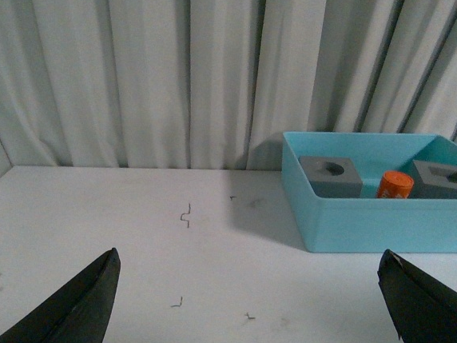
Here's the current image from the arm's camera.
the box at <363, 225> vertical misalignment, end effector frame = 20 cm down.
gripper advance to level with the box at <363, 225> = 28 cm.
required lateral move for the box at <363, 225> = Right.
